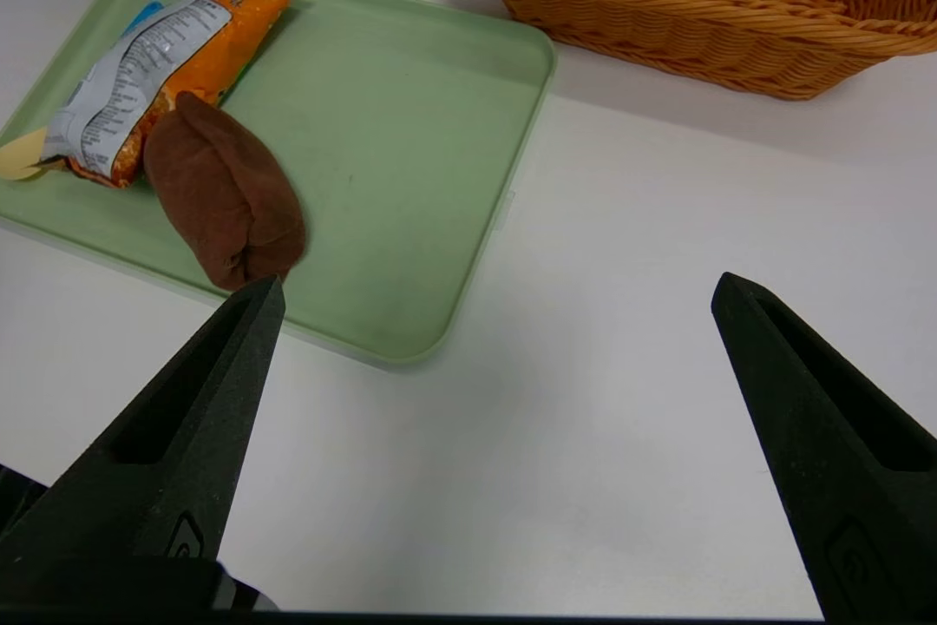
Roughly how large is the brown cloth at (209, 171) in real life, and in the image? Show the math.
Actual span ≈ 12.4 cm
Opposite edges: (169, 112), (283, 279)
Span in pixels = √((283 - 169)² + (279 - 112)²) = 202 px
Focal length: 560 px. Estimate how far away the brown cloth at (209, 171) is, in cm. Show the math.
Distance from the camera = focal length · actual span / span in pixels = 560 · 12.4 / 202 = 34.4 cm
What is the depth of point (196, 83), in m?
0.389
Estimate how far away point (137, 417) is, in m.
0.081
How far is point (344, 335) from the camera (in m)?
0.353
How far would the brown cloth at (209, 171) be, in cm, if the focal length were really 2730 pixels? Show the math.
Distance from the camera = focal length · actual span / span in pixels = 2730 · 12.4 / 202 = 167.6 cm
